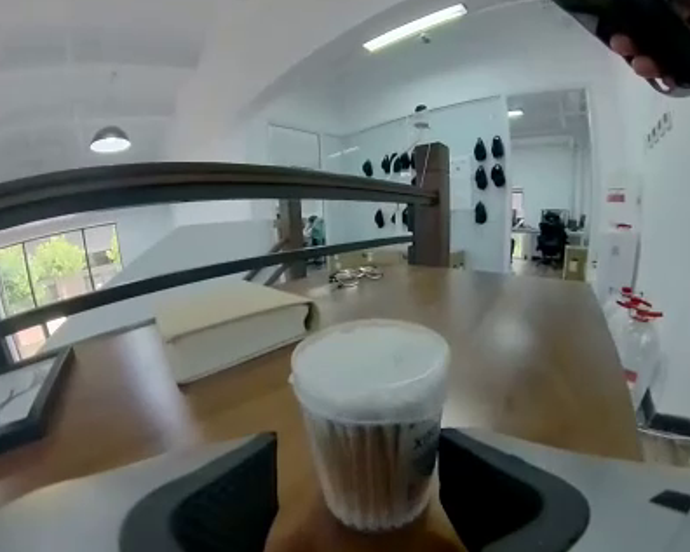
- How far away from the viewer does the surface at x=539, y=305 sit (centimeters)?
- It's roughly 31.8 cm from the lens.
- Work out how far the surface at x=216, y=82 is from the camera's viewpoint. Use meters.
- It's roughly 2.732 m from the lens.
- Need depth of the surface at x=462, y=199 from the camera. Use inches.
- It's roughly 116.4 in from the lens.
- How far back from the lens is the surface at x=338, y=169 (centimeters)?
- It's about 411.8 cm away.
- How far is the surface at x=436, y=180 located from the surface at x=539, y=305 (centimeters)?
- Roughly 114.1 cm.
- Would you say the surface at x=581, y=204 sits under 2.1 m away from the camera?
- no
